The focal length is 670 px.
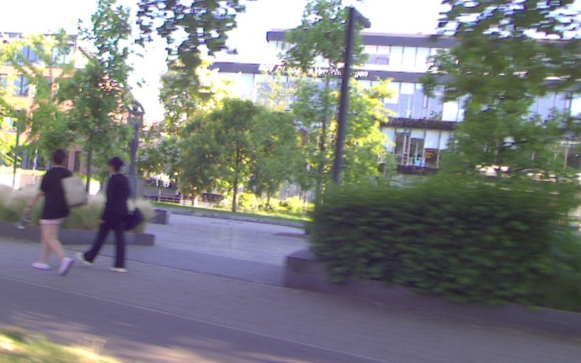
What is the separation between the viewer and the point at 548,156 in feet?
55.4

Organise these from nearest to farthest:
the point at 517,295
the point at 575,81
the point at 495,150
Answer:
the point at 517,295 < the point at 575,81 < the point at 495,150

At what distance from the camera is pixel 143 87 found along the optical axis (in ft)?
66.8

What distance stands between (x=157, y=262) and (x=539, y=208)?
6.12m

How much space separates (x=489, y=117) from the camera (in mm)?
18078

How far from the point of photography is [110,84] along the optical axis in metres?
19.4

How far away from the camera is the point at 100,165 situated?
21.0 m

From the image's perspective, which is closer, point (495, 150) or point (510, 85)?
point (510, 85)

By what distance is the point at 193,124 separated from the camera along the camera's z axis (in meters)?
32.7

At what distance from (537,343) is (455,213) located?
68.9 inches

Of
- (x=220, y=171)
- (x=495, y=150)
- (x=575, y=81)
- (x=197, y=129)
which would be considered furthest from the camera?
(x=197, y=129)

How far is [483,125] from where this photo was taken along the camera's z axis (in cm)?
1785

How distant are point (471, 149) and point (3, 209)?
36.0 ft

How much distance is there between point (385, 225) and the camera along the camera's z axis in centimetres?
898

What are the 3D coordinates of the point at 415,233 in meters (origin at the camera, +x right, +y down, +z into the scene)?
(1.60, 0.66, 8.95)

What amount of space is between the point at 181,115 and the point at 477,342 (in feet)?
108

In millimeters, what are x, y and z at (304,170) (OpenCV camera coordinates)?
(392, -306, 21189)

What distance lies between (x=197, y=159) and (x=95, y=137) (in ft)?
41.1

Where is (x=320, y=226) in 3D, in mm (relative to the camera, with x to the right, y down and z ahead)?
(397, 611, 9486)

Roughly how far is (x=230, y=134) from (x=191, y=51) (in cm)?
1973

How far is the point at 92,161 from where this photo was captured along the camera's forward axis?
19.6m

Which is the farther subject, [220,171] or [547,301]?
[220,171]

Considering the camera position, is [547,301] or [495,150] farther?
[495,150]
